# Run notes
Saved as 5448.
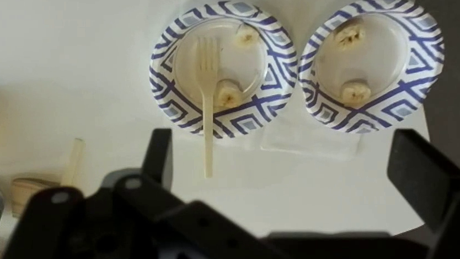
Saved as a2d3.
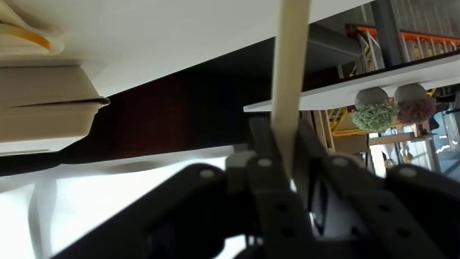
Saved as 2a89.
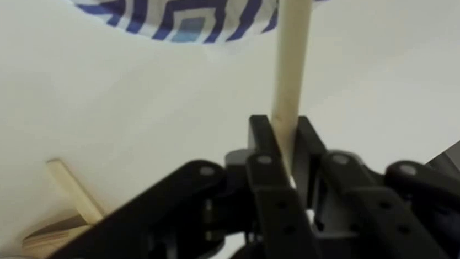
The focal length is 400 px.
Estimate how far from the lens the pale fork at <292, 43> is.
0.15 m
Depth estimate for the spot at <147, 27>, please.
0.15 m
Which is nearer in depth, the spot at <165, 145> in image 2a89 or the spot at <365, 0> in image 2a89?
the spot at <365, 0> in image 2a89
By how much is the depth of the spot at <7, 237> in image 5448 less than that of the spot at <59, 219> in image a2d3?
0.86 m
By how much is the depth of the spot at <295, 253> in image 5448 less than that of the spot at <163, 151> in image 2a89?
0.18 m
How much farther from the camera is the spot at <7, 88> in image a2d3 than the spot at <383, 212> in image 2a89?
0.28 m
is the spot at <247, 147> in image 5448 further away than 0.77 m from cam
no
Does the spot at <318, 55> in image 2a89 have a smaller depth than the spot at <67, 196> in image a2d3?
yes
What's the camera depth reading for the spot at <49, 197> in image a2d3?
1.33 m
